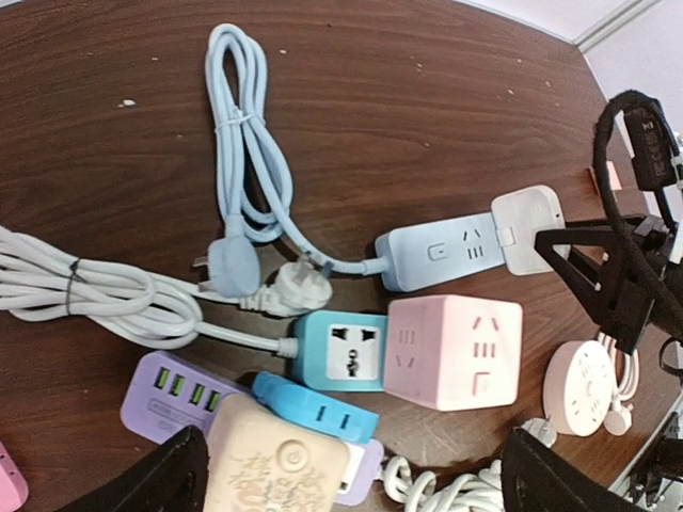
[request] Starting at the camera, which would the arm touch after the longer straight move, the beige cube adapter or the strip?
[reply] The strip.
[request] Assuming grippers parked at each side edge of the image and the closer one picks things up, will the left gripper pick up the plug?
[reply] No.
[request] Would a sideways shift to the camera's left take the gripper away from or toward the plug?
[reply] Away from.
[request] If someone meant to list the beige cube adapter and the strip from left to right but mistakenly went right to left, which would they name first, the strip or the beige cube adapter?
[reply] The strip.
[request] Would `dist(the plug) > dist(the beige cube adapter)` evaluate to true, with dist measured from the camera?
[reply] Yes.
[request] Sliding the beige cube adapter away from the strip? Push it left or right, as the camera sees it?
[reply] Left.
